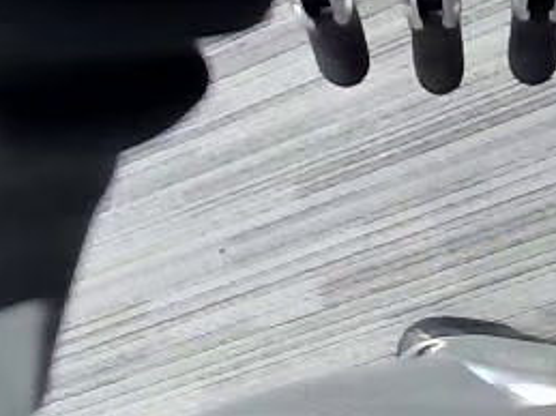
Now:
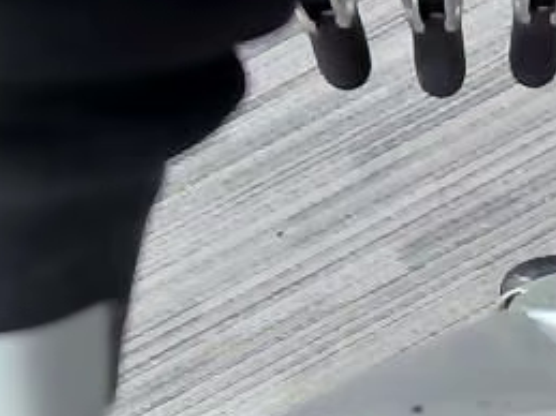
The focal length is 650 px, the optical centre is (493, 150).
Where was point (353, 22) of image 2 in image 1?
on the gripper
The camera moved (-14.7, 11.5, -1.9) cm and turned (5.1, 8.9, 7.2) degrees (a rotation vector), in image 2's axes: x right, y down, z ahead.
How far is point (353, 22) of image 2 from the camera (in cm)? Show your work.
In image 1: it moves with the camera, so can't triangulate
Estimated depth ≈ 15.4 cm
